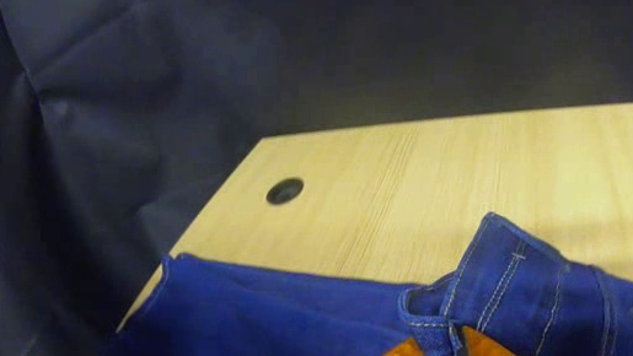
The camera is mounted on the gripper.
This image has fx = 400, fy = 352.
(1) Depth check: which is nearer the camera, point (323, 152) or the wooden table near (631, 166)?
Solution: wooden table near (631, 166)
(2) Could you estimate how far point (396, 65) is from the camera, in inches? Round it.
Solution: 18
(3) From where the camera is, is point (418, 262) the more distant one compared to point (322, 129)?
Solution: no
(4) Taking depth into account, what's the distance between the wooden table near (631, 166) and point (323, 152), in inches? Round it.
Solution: 16
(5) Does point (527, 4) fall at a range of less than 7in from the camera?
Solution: no
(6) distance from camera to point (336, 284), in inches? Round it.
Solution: 13
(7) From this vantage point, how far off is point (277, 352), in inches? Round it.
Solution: 11
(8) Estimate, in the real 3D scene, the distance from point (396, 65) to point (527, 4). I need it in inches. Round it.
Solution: 7
